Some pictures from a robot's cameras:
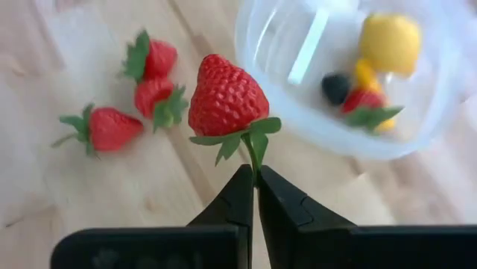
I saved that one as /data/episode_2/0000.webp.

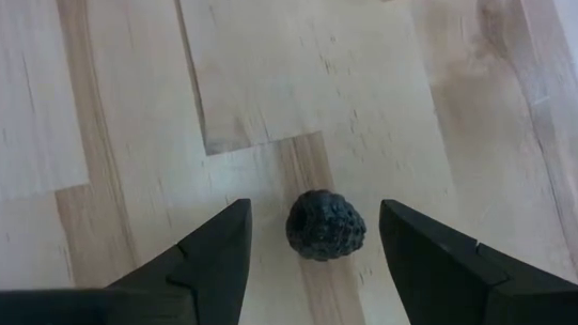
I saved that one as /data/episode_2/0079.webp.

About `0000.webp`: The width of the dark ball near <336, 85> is 2 cm.
